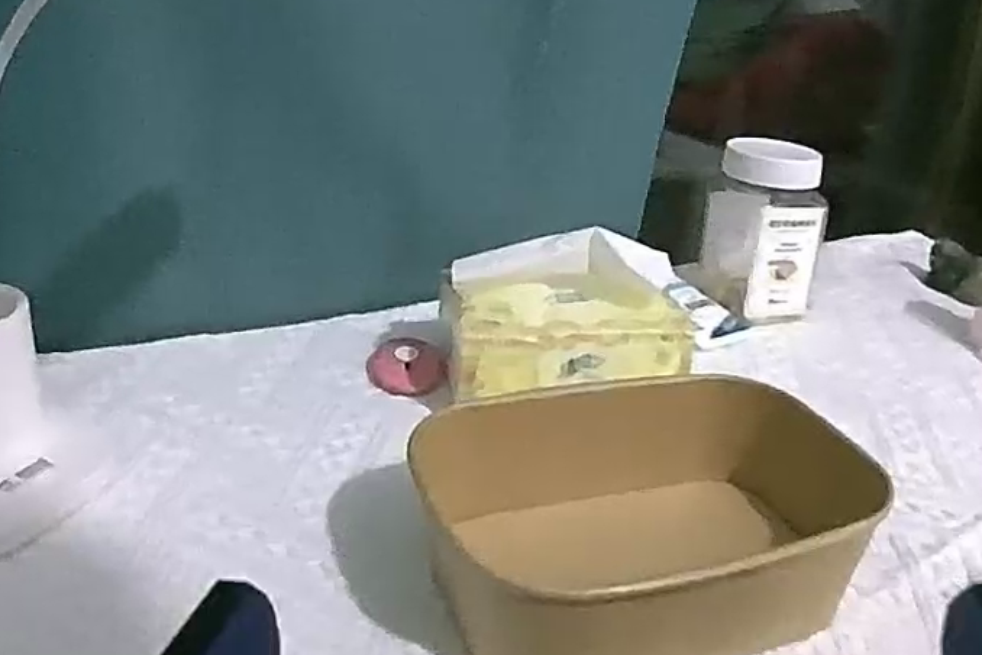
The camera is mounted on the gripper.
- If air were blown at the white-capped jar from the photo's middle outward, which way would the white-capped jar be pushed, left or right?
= right
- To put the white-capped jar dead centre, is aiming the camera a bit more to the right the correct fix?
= yes
